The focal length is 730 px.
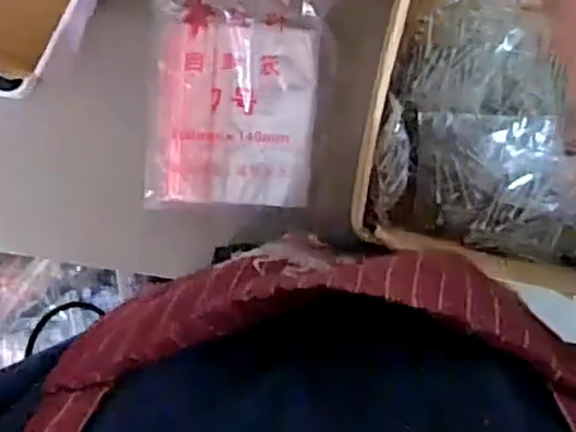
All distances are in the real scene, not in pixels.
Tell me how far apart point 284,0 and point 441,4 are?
0.122 m

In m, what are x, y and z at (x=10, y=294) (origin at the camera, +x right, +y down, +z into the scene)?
(-0.346, 0.097, 0.890)

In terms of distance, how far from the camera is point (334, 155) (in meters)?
0.592

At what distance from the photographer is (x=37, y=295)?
2.901 feet

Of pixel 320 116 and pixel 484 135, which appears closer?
pixel 484 135

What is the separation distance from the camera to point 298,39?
569 mm

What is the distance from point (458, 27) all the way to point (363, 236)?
0.628 ft

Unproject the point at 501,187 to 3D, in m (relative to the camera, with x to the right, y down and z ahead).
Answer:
(0.153, -0.021, 0.531)

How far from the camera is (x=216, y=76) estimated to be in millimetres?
576

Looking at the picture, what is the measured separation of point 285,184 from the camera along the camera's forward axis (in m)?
0.596

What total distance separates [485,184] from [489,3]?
144 mm

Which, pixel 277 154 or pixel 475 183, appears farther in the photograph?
pixel 277 154

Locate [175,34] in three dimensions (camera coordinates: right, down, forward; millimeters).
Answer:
(-89, -144, 569)

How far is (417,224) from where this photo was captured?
55.9 centimetres

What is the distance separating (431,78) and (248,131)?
148 millimetres

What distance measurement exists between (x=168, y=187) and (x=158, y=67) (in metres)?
0.097

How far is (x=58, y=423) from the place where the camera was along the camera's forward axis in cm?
26.1

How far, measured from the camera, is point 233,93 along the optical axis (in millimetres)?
578

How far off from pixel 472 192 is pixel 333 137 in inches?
4.71

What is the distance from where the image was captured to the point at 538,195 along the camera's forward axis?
526 mm
